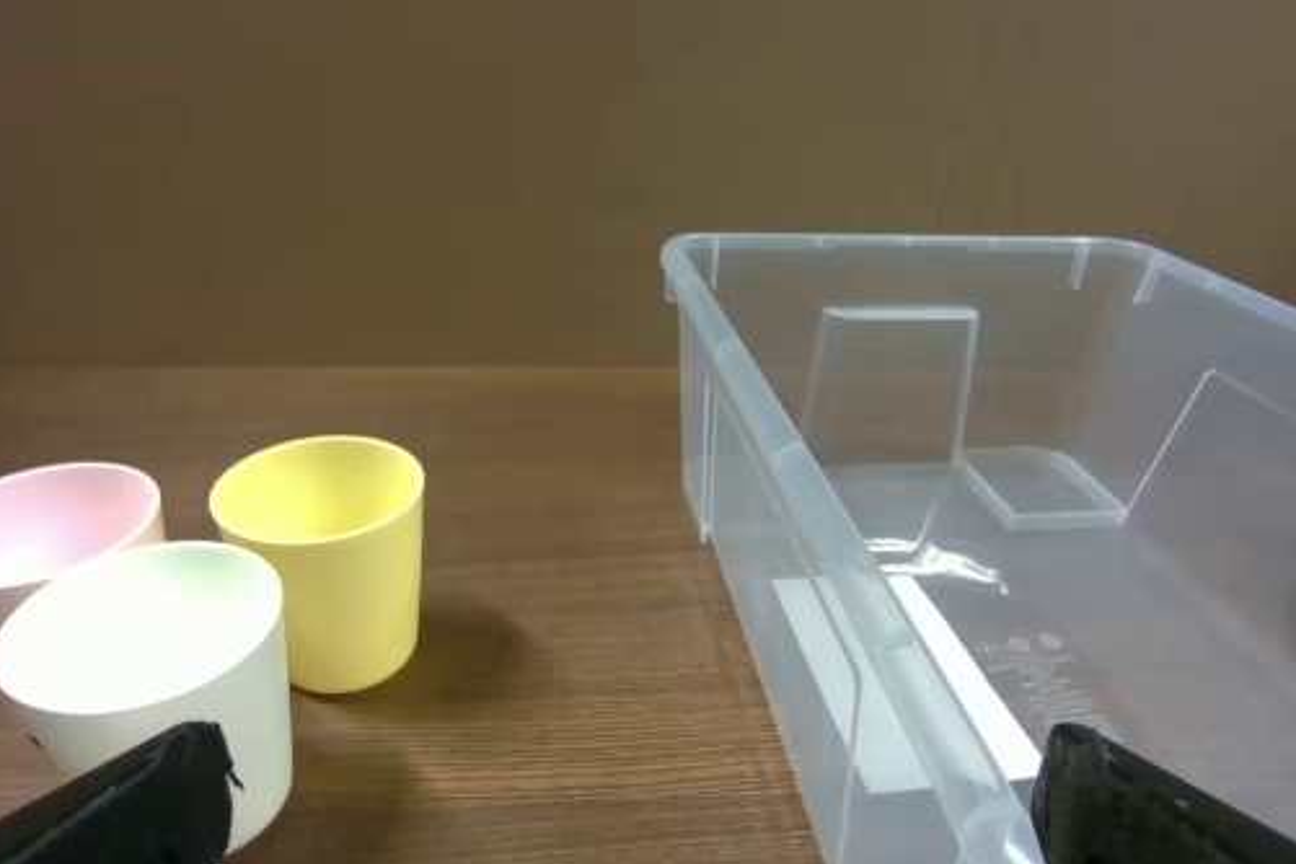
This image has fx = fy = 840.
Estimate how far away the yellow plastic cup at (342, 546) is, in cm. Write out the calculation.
True size ≈ 10.0 cm
Opposite edges: (293, 441), (399, 665)
Apparent size = √((399 − 293)² + (665 − 441)²) = 248 px
Distance = focal length × true size ÷ apparent size = 840 × 10.0 ÷ 248 = 33.9 cm
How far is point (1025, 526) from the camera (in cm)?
45.1
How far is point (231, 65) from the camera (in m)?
0.497
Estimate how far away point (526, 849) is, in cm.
27.6
